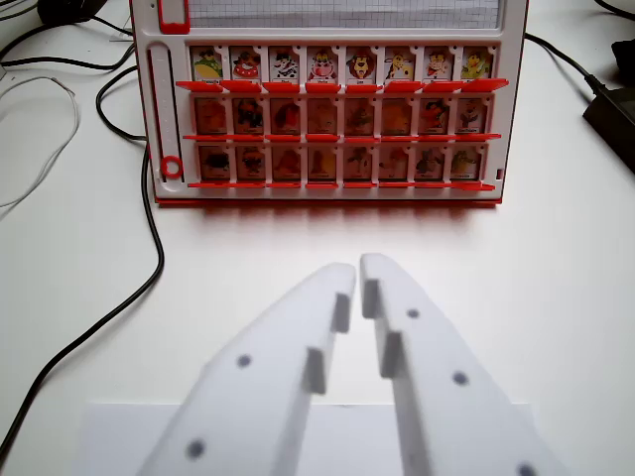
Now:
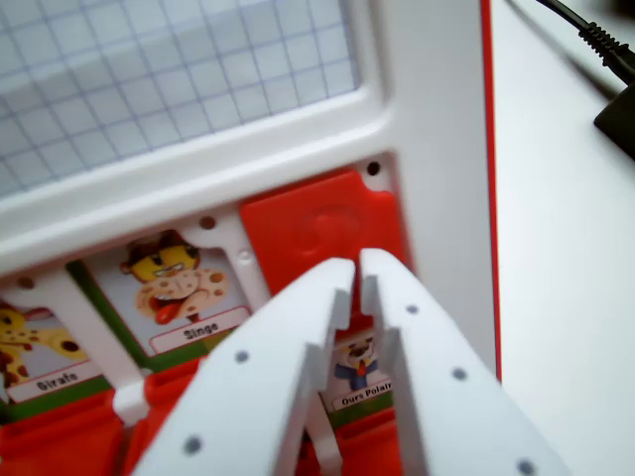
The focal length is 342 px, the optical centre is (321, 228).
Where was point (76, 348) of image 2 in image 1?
[406, 72]
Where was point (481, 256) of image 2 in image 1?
[514, 80]
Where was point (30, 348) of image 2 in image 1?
[397, 67]
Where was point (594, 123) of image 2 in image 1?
[583, 116]
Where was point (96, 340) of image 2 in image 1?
[417, 67]
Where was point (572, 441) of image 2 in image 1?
[532, 205]
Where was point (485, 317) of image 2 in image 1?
[510, 102]
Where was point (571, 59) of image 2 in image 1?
[583, 93]
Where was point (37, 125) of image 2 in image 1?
[434, 15]
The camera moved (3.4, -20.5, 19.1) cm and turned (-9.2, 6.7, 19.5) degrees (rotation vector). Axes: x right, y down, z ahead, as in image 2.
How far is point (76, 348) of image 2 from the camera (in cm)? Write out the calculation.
In image 1: (406, 72)
Lens distortion: small
Without the rotation = (406, 72) rotated by (9.2, -6.7, -19.5) degrees = (300, -12)
Shift in y = -12 − 348 = -360 px
Pixels from centre = -12 − 228 = -240 px
Depth = (focal length × move down − pixels from centre × move ahead) ÷ shift = (342 × (-20.5) − (-240) × 19.1) ÷ (-360) = (-7011 − (-4584)) ÷ (-360) = -2427 ÷ (-360) = 6.7 cm
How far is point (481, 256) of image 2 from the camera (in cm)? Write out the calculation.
In image 1: (514, 80)
Lens distortion: small
Without the rotation = (514, 80) rotated by (9.2, -6.7, -19.5) degrees = (410, -34)
Shift in y = -34 − 256 = -290 px
Pixels from centre = -34 − 228 = -262 px
Depth = (focal length × move down − pixels from centre × move ahead) ÷ shift = (342 × (-20.5) − (-262) × 19.1) ÷ (-290) = (-7011 − (-5004.2)) ÷ (-290) = -2006.8 ÷ (-290) = 6.9 cm
